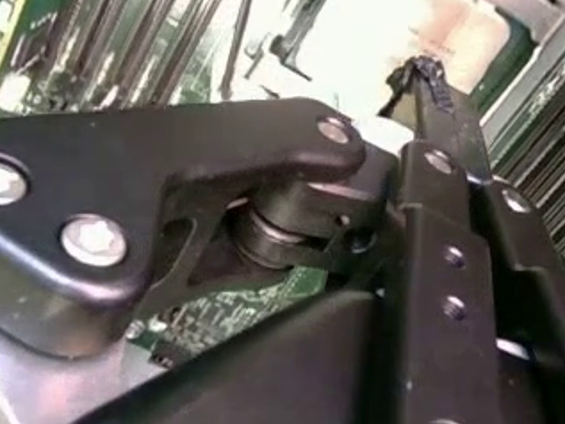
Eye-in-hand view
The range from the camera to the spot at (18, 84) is 18.1 centimeters.
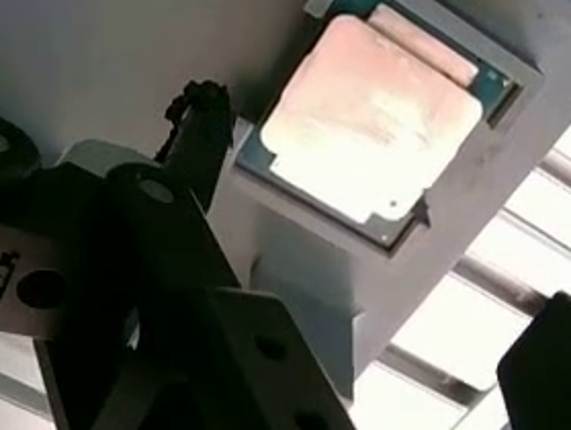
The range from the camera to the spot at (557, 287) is 24.0 centimeters.
